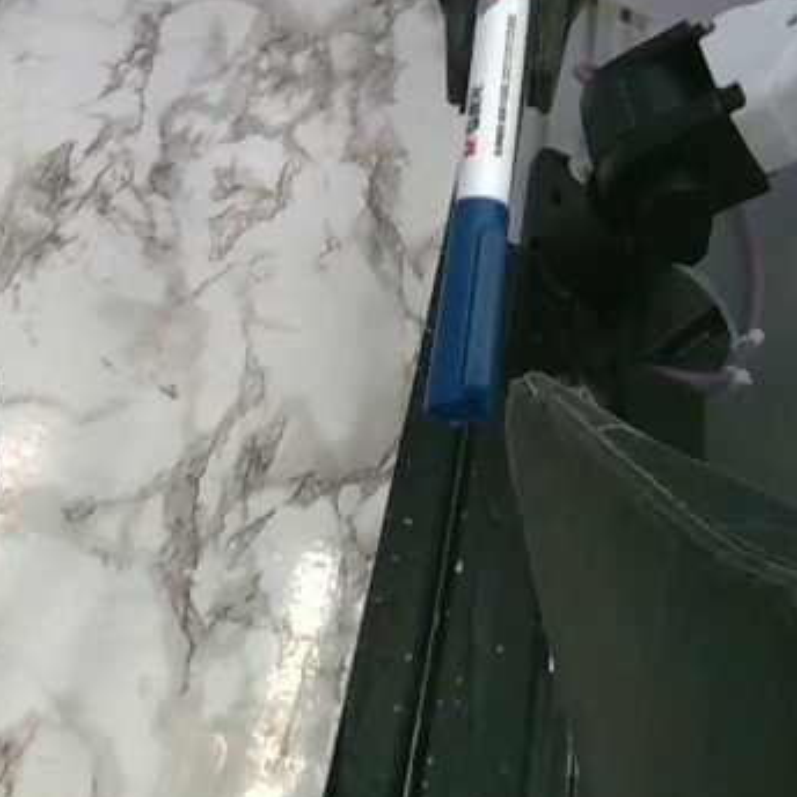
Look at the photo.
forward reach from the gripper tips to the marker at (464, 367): 0.9 cm
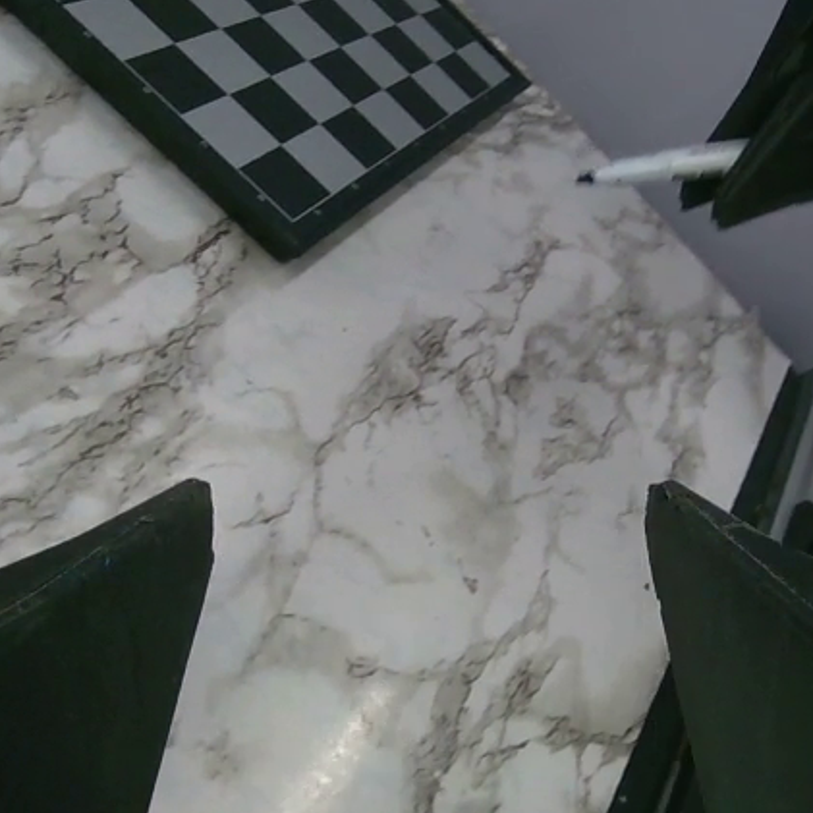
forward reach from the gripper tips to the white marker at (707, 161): 14.3 cm
